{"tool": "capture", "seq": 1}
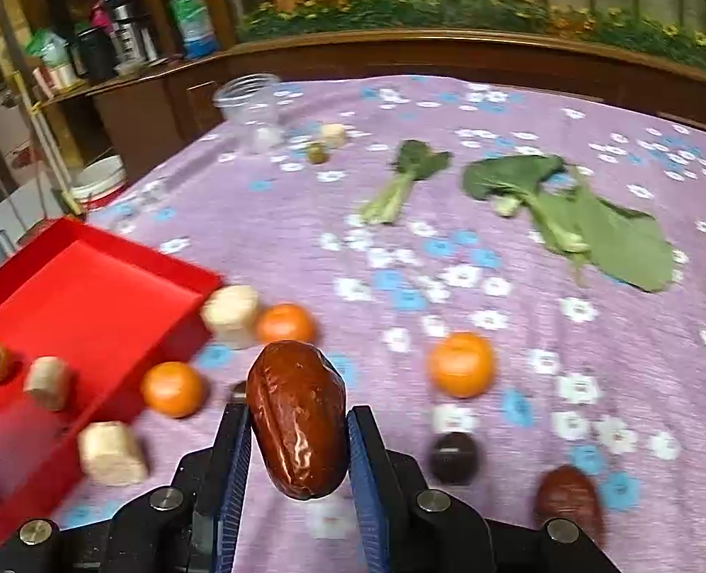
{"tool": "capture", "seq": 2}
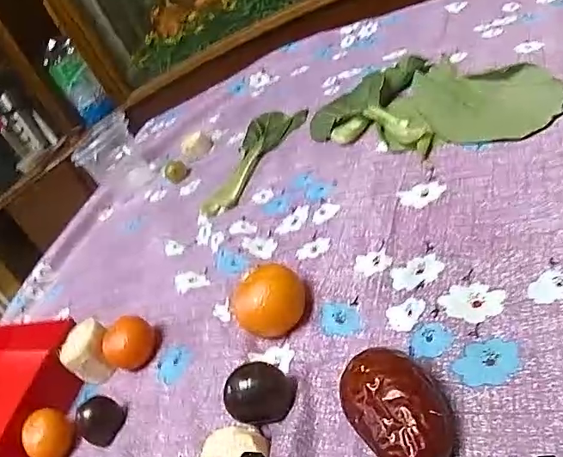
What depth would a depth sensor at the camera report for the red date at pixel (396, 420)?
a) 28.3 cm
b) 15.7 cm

b

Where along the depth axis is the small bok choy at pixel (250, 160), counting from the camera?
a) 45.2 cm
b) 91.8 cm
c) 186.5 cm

a

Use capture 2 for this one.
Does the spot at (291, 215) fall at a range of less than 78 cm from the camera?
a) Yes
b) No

a

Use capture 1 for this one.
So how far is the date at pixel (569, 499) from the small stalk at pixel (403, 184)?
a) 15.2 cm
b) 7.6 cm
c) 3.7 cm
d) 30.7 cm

d

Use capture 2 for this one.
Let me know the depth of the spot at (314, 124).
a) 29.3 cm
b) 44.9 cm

b

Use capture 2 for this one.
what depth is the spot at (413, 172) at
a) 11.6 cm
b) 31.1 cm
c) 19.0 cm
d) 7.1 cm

b

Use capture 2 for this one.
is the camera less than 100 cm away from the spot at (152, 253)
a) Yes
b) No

a

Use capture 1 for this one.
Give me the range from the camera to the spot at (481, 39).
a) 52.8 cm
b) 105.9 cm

b

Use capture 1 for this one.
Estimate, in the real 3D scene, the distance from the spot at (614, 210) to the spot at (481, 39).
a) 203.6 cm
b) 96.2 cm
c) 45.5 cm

b

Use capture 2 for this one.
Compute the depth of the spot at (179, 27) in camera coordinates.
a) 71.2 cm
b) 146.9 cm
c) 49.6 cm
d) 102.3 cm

b

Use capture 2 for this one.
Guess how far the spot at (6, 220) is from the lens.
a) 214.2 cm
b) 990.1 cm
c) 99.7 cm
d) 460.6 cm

a

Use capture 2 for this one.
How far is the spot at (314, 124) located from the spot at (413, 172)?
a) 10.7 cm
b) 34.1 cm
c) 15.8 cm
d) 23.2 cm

c

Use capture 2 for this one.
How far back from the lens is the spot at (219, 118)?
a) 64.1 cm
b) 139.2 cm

a

